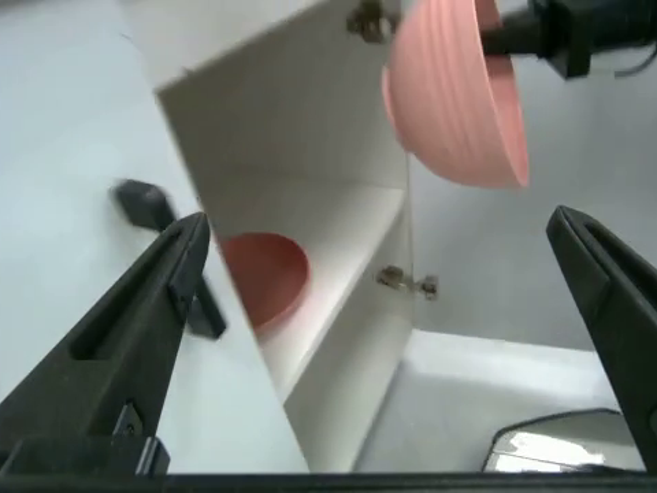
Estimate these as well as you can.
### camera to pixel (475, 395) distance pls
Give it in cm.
84.1

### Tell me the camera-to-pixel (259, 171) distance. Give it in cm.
75.0

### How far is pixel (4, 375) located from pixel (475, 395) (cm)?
80.9

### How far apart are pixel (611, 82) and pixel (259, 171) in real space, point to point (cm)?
50.6

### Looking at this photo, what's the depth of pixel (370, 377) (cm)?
76.2

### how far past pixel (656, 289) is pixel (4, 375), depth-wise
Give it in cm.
9.4

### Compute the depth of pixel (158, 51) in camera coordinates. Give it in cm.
22.8

